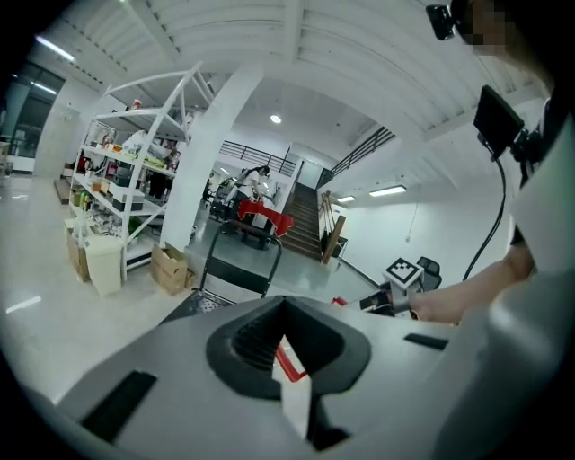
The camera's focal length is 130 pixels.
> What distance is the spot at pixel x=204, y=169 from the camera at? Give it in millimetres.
1216 mm, roughly.
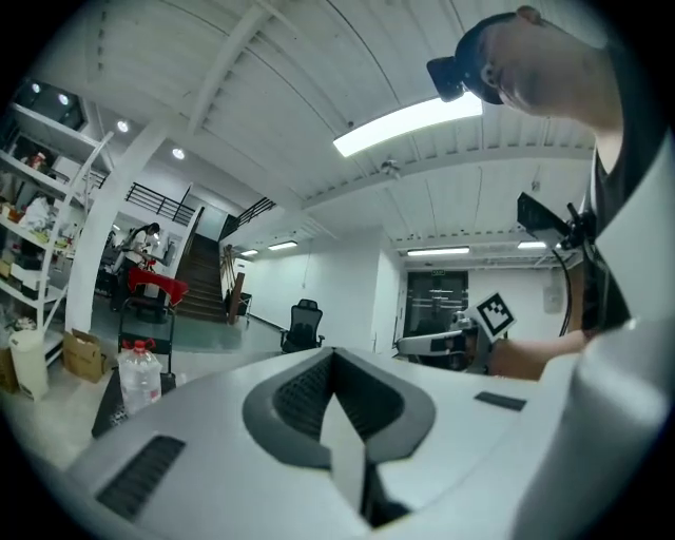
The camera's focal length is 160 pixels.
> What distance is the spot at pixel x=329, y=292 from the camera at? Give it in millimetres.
3406 mm, roughly.
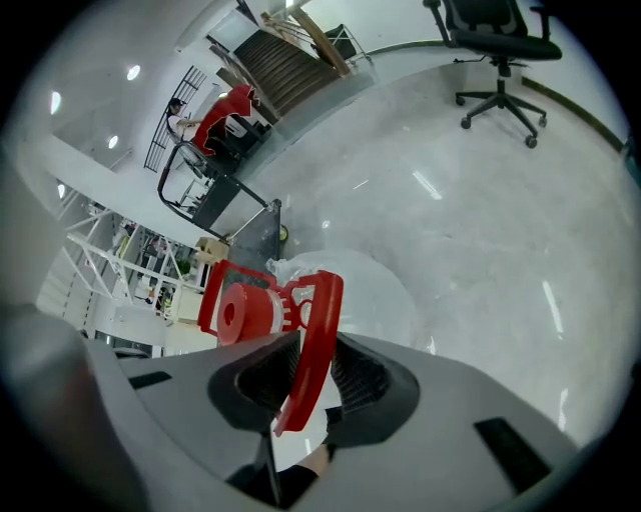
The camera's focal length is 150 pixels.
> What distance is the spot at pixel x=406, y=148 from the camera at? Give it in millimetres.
685 mm, roughly.
